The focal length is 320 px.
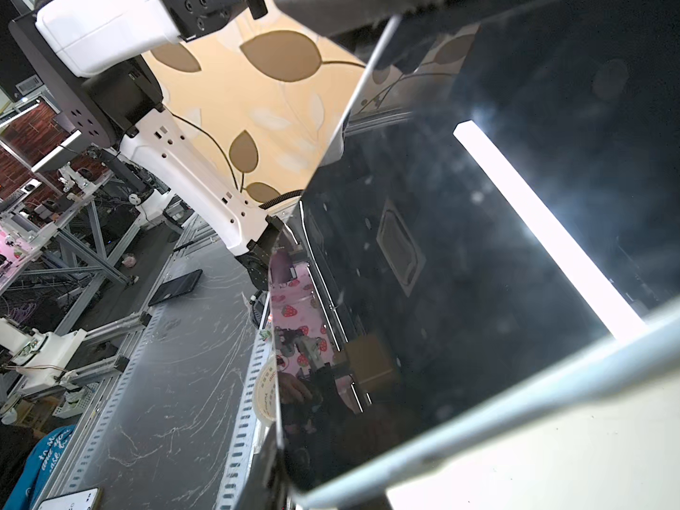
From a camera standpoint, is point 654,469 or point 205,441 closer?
point 654,469

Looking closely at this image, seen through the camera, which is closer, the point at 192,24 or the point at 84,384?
the point at 192,24

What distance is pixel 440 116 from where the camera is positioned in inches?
2.56

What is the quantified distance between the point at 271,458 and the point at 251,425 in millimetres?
408

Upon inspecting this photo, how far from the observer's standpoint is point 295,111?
65.9cm

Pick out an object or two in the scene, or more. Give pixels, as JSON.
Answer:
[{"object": "light blue phone case", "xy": [535, 388]}]

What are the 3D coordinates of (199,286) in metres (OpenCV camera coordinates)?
(-0.343, 0.072, 0.744)

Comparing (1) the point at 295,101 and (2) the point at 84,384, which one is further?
(2) the point at 84,384

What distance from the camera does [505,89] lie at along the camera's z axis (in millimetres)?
54

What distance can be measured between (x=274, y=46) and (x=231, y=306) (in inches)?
18.62

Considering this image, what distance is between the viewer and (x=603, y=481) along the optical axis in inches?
10.37

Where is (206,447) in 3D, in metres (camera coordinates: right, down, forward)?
(-0.191, 0.257, 0.437)

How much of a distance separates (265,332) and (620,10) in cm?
51.7

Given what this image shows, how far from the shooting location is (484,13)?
0.065 meters

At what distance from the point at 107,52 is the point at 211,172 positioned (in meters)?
0.159

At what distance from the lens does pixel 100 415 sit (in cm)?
60.2

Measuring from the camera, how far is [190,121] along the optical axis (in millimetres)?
674

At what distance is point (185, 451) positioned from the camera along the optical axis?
0.449m
